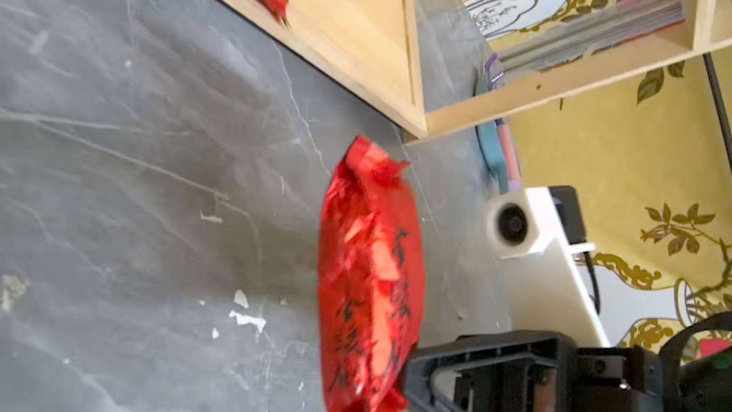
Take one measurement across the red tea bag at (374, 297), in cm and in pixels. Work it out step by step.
Actual span ≈ 3.8 cm
Edge pixels: (318, 297), (423, 297)
Span in pixels = 423 − 318 = 105 px
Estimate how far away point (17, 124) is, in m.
0.152
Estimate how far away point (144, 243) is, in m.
0.184
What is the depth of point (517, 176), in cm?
58.5
